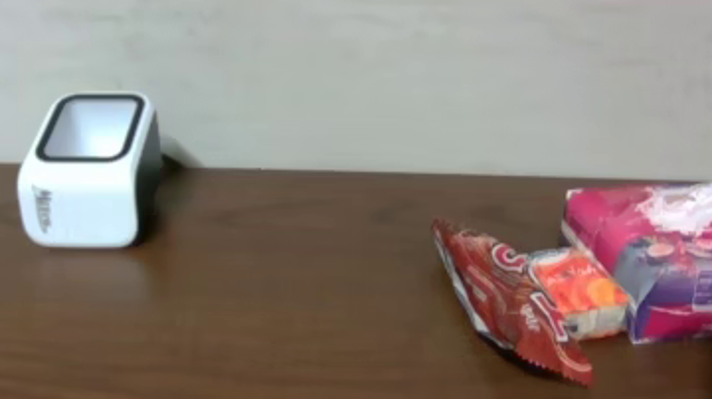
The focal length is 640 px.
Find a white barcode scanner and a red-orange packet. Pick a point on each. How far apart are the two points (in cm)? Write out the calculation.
White barcode scanner: at (89, 172), depth ≈ 45.4 cm
Red-orange packet: at (517, 319), depth ≈ 36.2 cm
Offset across the image ≈ 29.2 cm
Depth offset = 45.4 - 36.2 = 9.2 cm
Distance = √(offset across the image² + depth offset²) = √(29.2² + 9.2²) = 30.6 cm
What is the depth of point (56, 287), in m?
0.45
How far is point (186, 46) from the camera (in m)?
0.55
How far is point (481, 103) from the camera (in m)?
0.56
